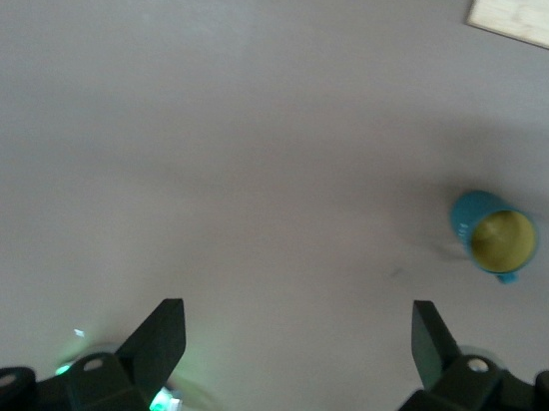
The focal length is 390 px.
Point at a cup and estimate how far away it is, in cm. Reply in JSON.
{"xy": [497, 235], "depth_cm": 51.1}
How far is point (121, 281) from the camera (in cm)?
60.7
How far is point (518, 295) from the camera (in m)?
0.564
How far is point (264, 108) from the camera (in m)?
0.533
